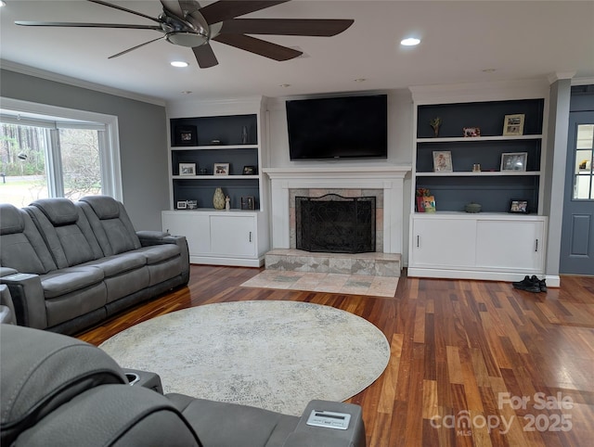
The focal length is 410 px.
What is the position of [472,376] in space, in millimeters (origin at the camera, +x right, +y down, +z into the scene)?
(1155, 1008, 2697)

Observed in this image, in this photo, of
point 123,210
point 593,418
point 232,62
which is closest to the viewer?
point 593,418

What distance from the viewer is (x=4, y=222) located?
3590mm

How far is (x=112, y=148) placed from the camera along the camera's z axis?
530 cm

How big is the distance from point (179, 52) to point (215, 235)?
3.04 m

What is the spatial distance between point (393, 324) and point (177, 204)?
4.18 meters

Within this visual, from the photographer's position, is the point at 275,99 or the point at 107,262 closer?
the point at 107,262

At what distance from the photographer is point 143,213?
232 inches

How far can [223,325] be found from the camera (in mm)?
3654

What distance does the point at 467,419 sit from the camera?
2.24m

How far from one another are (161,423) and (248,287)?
4319 millimetres

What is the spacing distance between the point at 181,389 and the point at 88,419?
224 cm

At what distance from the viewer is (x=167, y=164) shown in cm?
640

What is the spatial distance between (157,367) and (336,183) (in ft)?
11.8

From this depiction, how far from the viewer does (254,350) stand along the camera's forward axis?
315cm

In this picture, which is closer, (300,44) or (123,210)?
(300,44)

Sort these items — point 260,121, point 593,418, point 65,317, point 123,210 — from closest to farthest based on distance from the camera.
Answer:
1. point 593,418
2. point 65,317
3. point 123,210
4. point 260,121

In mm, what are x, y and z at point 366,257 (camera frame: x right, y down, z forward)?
(915, 448, 5438)

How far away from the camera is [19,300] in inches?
118

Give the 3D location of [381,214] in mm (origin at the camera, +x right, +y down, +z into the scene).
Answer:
(1164, -121, 5633)

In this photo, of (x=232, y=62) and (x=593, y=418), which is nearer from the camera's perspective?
(x=593, y=418)

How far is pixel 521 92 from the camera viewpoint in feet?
16.1

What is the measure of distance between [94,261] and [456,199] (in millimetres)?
4456
